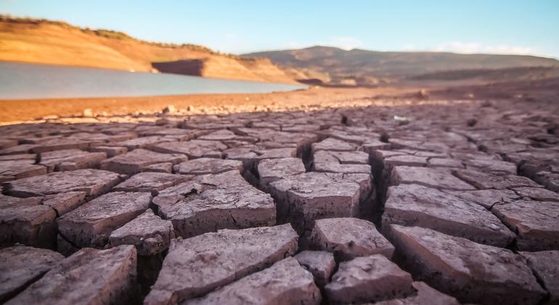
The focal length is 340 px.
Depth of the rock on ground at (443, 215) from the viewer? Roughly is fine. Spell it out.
Fifty-four centimetres
